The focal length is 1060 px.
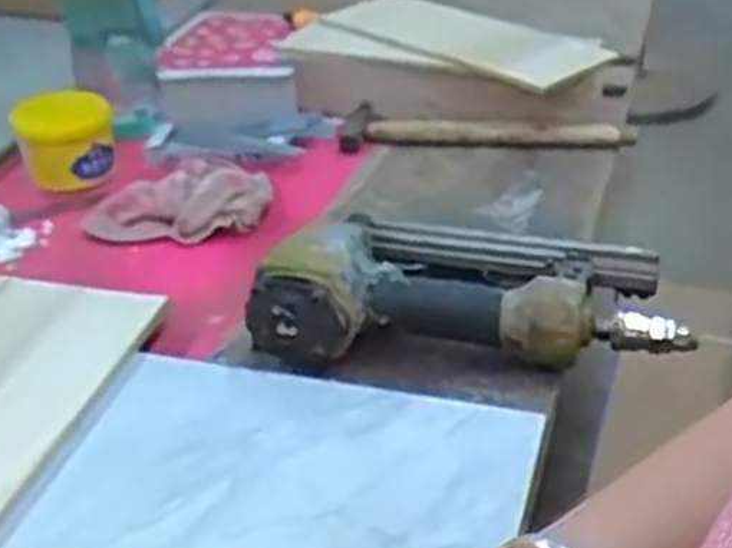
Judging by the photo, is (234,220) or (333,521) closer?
(333,521)

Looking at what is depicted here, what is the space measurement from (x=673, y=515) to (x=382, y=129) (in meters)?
0.640

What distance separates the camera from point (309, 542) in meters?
0.501

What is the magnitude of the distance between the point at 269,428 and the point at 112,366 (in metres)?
0.112

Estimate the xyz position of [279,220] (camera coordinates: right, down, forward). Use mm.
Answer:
(-67, -42, 821)

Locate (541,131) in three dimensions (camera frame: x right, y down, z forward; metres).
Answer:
(0.148, -0.120, 0.892)

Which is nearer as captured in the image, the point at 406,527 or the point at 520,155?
the point at 406,527

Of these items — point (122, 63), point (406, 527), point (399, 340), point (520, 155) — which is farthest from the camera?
point (122, 63)

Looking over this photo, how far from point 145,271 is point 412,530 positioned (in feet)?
1.162

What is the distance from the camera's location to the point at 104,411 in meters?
0.593

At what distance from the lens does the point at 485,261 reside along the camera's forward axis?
0.695m

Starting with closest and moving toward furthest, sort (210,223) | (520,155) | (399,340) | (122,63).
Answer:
(399,340) < (210,223) < (520,155) < (122,63)

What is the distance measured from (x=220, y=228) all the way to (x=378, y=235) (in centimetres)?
14.1

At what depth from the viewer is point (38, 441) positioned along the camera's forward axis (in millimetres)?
567

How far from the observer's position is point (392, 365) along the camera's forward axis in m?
0.624

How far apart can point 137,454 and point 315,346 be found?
0.396ft

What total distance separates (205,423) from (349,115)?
1.409 ft

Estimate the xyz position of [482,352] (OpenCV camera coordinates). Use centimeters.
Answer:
(7.0, 4.6, 63.2)

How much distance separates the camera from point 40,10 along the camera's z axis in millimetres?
1336

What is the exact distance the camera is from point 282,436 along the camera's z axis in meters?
0.571

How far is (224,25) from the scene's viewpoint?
1.203 m

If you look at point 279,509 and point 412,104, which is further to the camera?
point 412,104

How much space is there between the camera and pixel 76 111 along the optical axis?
87.6cm
